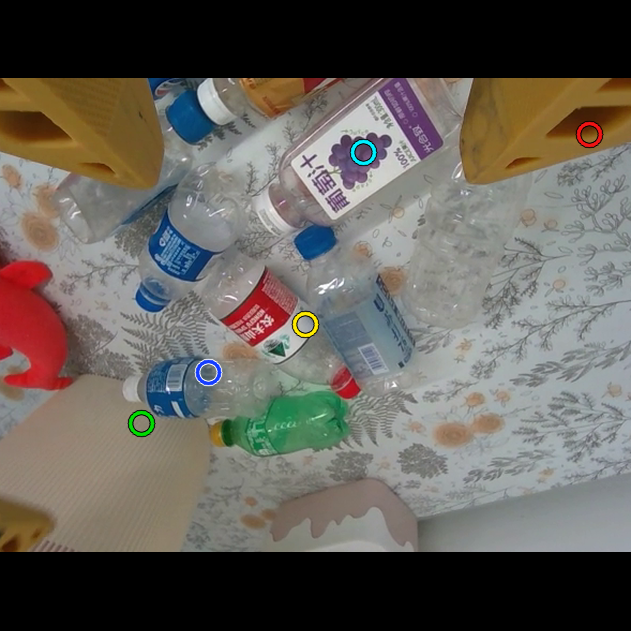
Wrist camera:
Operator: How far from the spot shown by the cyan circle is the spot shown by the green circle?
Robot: Approx. 36.1 centimeters
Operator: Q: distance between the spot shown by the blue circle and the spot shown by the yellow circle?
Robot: Approx. 13.2 centimeters
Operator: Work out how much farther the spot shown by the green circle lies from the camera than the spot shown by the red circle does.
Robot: Approx. 38.6 centimeters
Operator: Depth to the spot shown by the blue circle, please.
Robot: Approx. 43.4 centimeters
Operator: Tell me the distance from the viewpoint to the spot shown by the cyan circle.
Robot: Approx. 28.8 centimeters
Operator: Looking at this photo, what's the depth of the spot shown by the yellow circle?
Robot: Approx. 36.7 centimeters
